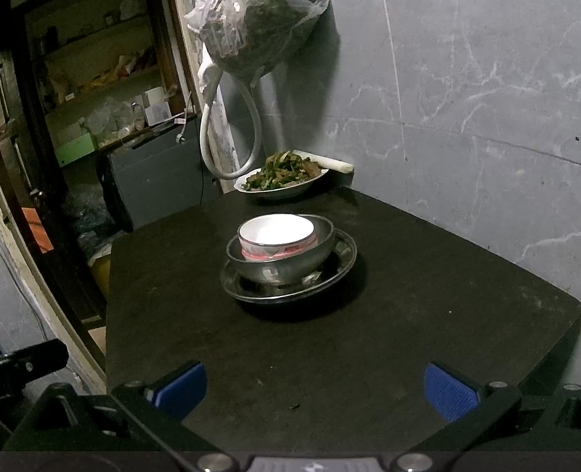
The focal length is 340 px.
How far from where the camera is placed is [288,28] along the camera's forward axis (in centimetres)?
51.4

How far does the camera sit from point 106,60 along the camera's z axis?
176.1cm

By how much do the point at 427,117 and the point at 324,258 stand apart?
24.5 centimetres

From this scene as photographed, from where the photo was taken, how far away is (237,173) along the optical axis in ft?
3.113

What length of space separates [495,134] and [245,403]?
0.387 metres

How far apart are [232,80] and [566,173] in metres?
0.841

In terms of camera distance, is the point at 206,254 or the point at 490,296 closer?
the point at 490,296

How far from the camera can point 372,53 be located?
18.18 inches

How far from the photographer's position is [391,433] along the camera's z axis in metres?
0.214

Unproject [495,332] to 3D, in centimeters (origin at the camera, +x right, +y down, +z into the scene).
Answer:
(19.5, 8.7, 27.2)

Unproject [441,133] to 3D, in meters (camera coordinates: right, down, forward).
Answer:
(0.197, -0.142, 0.409)

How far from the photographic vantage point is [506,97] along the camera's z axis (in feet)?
0.965

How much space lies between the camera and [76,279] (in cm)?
160.3

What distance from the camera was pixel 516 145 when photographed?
30.6 cm

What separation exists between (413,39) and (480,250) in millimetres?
296

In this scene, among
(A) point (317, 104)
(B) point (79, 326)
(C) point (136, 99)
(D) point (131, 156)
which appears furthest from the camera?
(C) point (136, 99)

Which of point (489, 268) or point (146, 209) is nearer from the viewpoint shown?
point (489, 268)

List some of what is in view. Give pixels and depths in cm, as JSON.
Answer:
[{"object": "metal bowl", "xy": [281, 264], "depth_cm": 35.0}, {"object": "white bowl", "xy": [276, 234], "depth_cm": 38.6}, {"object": "metal plate", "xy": [343, 256], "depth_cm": 39.7}]
